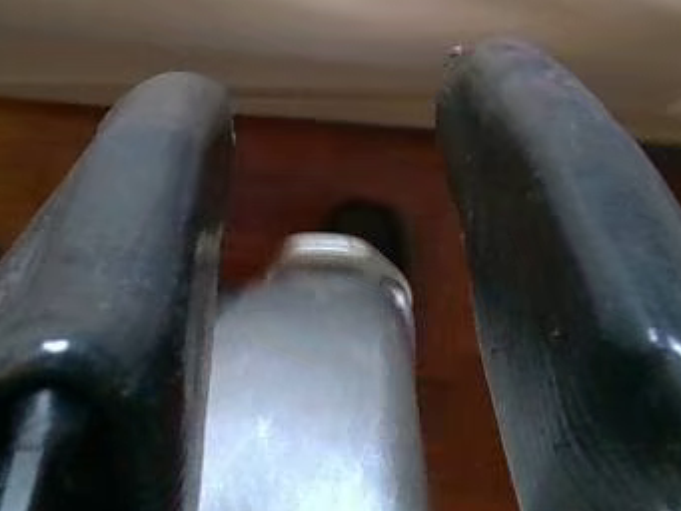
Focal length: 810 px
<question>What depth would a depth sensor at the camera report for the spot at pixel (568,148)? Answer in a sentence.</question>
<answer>The z-distance from the camera to the spot at pixel (568,148) is 2.7 inches.</answer>
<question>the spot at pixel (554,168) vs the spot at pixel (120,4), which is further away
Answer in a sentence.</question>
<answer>From the camera's viewpoint, the farther of the spot at pixel (554,168) and the spot at pixel (120,4) is the spot at pixel (120,4).</answer>
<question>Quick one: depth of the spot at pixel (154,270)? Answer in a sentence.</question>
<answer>The spot at pixel (154,270) has a depth from the camera of 2.4 inches.</answer>
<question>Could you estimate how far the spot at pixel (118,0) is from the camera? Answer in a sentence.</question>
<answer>The depth of the spot at pixel (118,0) is 11.9 inches.</answer>
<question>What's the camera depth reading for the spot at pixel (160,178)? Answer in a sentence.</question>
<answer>Seen from the camera, the spot at pixel (160,178) lies at a depth of 2.6 inches.</answer>
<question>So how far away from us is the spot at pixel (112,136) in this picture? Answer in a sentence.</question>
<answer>From the viewpoint of this photo, the spot at pixel (112,136) is 2.8 inches away.</answer>
